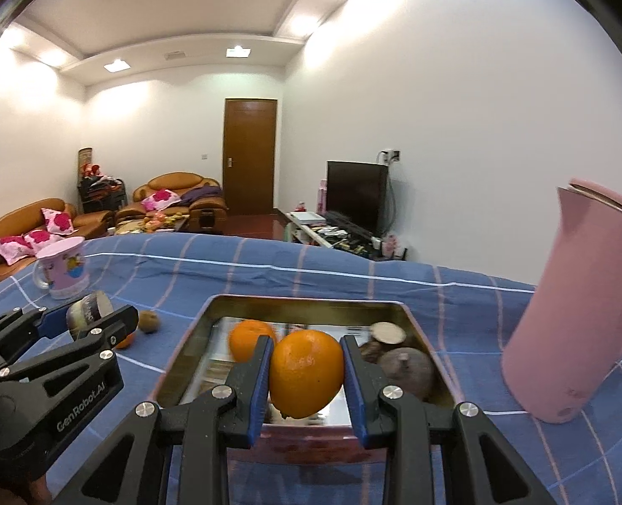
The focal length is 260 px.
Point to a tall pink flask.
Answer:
[574,310]

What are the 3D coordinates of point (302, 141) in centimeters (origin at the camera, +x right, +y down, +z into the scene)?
(-10.1, -144.7, 315.5)

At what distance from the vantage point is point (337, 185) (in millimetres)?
1957

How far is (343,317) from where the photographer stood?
0.27m

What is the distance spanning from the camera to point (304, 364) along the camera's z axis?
95 millimetres

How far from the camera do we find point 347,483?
0.374ft

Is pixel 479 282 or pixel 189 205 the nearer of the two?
pixel 479 282

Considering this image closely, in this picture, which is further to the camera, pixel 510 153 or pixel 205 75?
pixel 205 75

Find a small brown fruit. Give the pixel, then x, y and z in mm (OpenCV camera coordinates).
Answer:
(148, 320), at (-180, 72, 239)

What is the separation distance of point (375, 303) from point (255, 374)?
194 mm

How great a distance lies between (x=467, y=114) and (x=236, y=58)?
388.7 centimetres

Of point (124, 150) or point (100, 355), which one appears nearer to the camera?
point (100, 355)

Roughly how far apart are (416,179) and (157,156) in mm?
3897

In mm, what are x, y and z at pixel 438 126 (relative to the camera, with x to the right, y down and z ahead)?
(681, -693, 1151)

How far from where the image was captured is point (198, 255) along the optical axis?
13.64 inches

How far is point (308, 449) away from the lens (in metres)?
0.12

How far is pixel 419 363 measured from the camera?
16.4 cm

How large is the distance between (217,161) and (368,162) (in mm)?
2964

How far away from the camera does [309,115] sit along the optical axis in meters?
2.88

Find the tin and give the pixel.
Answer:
[305,302]
